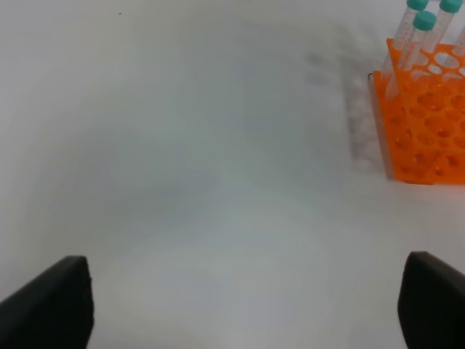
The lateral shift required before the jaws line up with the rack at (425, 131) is 180 mm to the right.
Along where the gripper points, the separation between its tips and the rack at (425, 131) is 307 mm.
